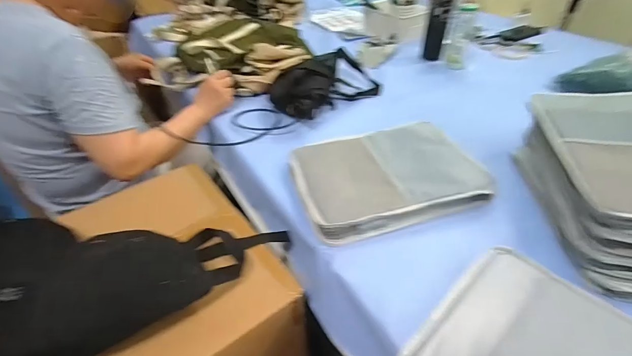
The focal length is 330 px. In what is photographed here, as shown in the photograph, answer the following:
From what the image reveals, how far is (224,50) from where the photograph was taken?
3.426 ft

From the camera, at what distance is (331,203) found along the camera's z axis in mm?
522

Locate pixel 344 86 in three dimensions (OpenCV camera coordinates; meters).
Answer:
(0.073, -0.235, 0.848)

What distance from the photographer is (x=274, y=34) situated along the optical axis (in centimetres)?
114.1

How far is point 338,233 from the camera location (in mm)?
496

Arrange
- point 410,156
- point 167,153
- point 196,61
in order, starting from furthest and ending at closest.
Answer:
point 196,61 → point 167,153 → point 410,156

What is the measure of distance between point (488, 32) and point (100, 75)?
3.983ft

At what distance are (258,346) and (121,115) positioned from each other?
51.5 cm

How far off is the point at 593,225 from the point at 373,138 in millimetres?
366

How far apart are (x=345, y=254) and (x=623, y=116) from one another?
509 mm

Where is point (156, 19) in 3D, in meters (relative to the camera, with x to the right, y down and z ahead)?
(-0.665, -0.663, 1.382)

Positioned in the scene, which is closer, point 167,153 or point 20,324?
point 20,324

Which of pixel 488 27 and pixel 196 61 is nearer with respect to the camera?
pixel 196 61

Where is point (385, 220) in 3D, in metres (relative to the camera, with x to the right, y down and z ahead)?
(0.105, 0.065, 0.502)

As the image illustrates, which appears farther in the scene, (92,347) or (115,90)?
(115,90)

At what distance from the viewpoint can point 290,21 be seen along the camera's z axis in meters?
1.342

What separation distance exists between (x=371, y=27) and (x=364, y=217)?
1.000m

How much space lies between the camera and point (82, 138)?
61.9cm

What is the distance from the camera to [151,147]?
0.693 meters

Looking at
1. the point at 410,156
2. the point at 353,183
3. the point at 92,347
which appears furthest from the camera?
the point at 410,156

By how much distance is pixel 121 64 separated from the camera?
89.1cm

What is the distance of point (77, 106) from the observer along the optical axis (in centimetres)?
58.6

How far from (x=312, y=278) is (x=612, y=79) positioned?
2.512 feet
